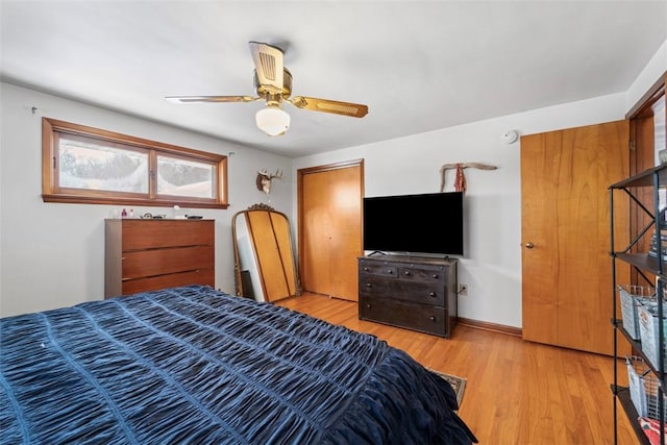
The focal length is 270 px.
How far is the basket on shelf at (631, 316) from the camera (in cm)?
125.1
